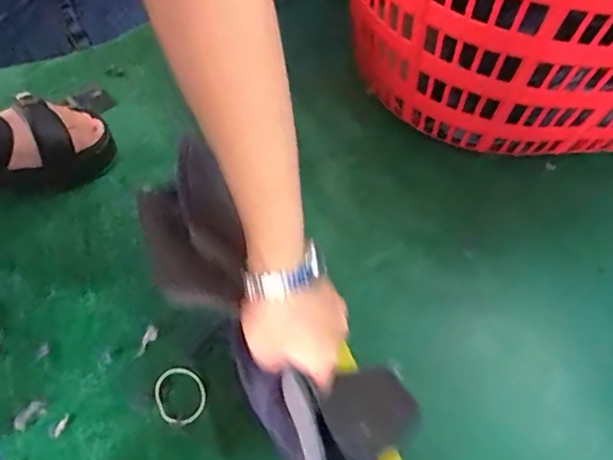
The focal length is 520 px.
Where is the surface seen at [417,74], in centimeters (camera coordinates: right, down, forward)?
(11.5, -16.1, 54.2)

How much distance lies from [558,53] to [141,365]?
0.449 metres

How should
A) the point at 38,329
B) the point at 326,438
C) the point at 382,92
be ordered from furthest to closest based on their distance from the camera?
the point at 382,92 > the point at 38,329 > the point at 326,438

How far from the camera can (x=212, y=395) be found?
44.8 centimetres

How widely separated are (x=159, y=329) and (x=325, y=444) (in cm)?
19.8

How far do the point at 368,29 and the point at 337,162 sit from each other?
148 millimetres

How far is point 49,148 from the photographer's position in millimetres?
526

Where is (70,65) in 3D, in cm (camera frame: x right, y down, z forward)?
(-29.5, -20.6, 65.5)

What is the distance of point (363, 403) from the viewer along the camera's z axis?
411 millimetres

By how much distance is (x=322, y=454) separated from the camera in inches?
13.86

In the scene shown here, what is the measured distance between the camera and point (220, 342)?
46.6cm

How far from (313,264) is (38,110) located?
368 millimetres

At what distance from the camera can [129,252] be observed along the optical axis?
1.713 ft

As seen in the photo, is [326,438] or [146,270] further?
[146,270]

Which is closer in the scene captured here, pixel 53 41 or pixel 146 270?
pixel 53 41

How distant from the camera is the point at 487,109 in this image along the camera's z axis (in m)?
0.529

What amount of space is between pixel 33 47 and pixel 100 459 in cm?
32.3

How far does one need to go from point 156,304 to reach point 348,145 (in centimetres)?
29.2

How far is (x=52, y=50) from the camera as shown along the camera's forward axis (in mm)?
389

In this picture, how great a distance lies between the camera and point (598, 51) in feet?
1.439

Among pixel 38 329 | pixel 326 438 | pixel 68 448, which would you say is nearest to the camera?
pixel 326 438

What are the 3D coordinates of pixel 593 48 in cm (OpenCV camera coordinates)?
(23.9, -15.1, 43.6)

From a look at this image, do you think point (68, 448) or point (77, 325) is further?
point (77, 325)
